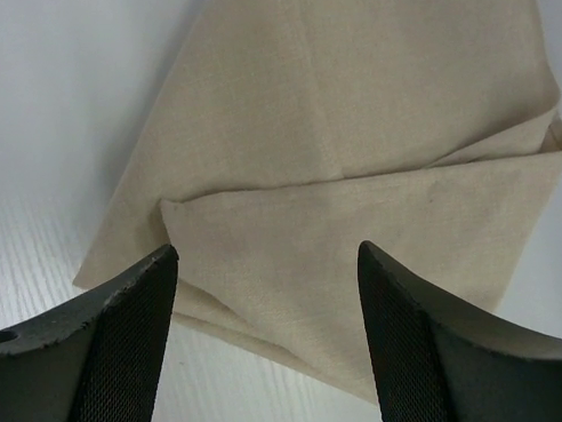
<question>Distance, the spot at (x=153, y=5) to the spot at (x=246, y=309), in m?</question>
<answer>Estimated: 0.172m.</answer>
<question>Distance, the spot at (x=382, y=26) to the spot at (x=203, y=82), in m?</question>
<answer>Estimated: 0.121m.</answer>
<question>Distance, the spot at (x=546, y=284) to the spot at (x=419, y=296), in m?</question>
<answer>Estimated: 0.291m.</answer>
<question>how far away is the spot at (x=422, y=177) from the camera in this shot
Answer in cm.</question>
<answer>I'd estimate 29.1cm.</answer>
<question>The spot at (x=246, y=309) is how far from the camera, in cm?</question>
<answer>It's roughly 25.3cm from the lens.</answer>
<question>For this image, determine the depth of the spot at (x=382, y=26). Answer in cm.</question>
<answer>The depth is 27.5cm.</answer>
